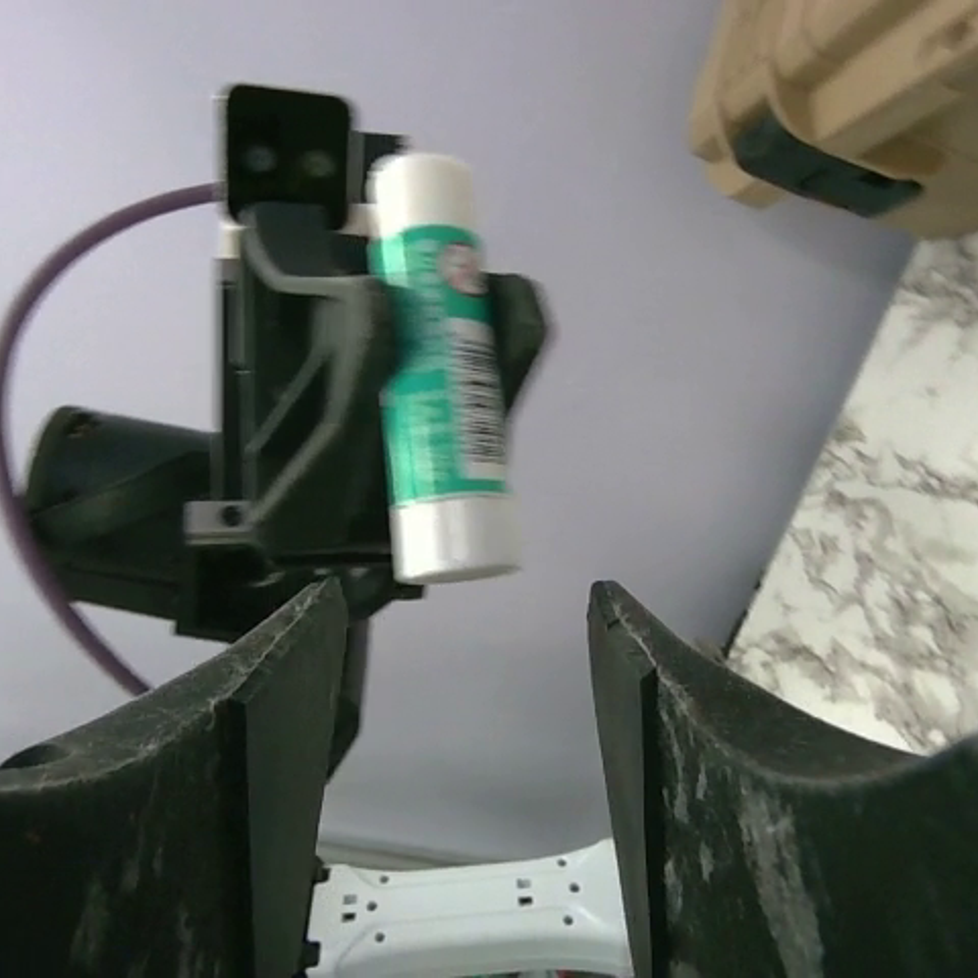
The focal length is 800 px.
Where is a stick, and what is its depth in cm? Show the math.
Position in the image: (443, 388)
Endpoints: (424, 153), (457, 580)
Size in the image = √((457 − 424)² + (580 − 153)²) = 428 px
Physical size ≈ 7.5 cm
Distance = focal length × physical size / size in the image = 800 × 7.5 / 428 = 14.0 cm
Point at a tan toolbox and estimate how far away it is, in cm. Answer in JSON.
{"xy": [897, 102], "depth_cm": 38.3}
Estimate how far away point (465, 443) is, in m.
0.127
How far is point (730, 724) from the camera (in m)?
0.080
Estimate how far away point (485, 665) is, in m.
0.744
